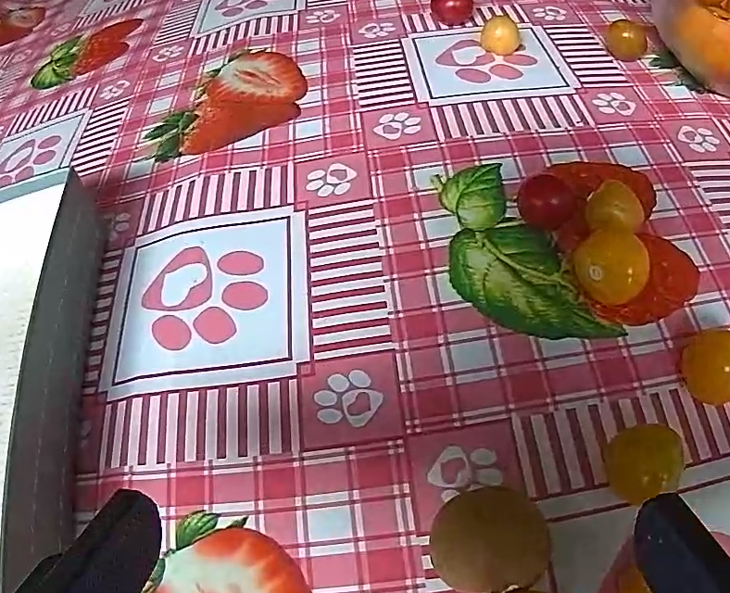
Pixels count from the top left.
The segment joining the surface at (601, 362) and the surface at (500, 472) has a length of 4.6 cm.
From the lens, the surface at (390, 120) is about 23.8 cm away.
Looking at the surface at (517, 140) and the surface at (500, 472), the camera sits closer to the surface at (500, 472).
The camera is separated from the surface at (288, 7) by 32.3 cm.
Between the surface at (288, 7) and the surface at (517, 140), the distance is 19.0 cm.
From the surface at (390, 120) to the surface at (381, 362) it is 11.7 cm.
